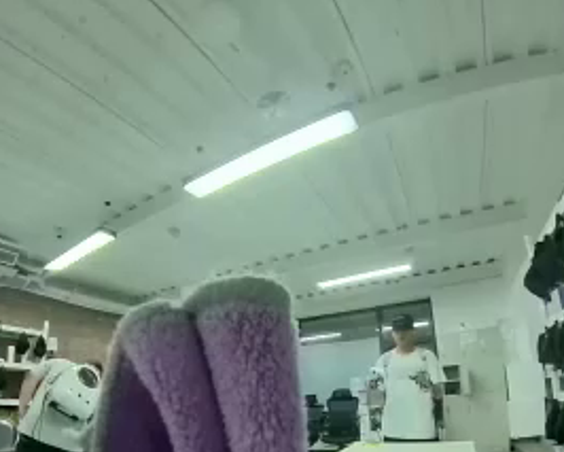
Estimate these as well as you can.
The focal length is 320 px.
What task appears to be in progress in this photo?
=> A fuzzy purple cloth appears to be being handled or held up in front of the camera.
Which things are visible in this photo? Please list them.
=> In view are a fuzzy purple cloth, ceiling lights, a person in a dark cap and white shirt, dark office chairs, a window, shelves, dark items along the right wall, and a partly visible figure in white on the left.
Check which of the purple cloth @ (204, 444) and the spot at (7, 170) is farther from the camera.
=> the spot at (7, 170)
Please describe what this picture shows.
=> The picture shows a fuzzy purple fabric item with greyish edges raised in front of the camera in a room with bright ceiling lights, with a person in a cap and a white T-shirt standing in the background.
